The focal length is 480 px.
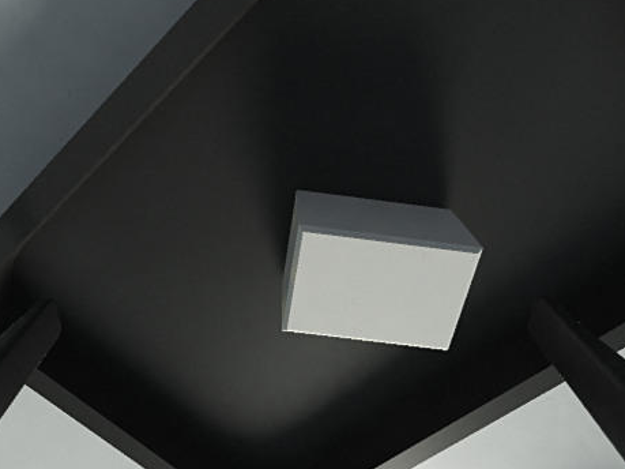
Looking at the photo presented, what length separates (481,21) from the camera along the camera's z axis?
10.3 centimetres

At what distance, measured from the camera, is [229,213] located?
118mm

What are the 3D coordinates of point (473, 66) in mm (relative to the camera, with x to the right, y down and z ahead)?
(35, -37, 107)

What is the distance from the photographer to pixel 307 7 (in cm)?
10.0

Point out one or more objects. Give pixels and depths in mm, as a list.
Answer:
- block (376, 270): 100 mm
- tray (373, 115): 110 mm

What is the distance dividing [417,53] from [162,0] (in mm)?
56

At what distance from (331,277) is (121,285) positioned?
0.061 metres

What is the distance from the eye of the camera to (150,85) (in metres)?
0.092

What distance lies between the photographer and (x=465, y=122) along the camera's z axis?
11.2 centimetres

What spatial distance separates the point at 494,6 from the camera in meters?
0.102

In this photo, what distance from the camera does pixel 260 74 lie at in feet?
0.345

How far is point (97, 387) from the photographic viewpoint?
0.131 meters

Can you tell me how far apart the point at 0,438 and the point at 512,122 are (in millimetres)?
180

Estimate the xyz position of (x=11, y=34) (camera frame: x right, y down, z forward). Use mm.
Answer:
(-67, -45, 101)

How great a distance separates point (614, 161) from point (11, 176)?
147mm
